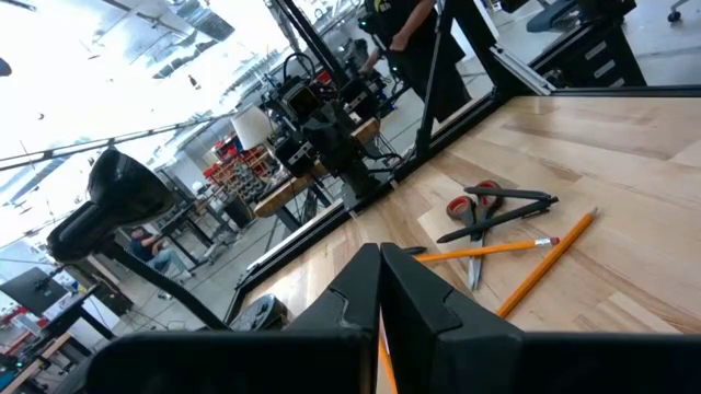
Q: Hit the scissors at column 471, row 212 sideways toward the farthest side edge of the frame. Which way is that, left or right?
A: left
Q: Which of the pencil at column 517, row 296 or the scissors at column 471, row 212 survives longer if the picture is cropped upward from its bottom?
A: the scissors
Q: Would the pencil at column 517, row 296 need a longer hook than the scissors at column 471, row 212 to pull it in to the camera?
A: no
Q: To centre the scissors at column 471, row 212 in the photo, should the scissors at column 471, row 212 be slid right or left, as seen from the camera?
A: left
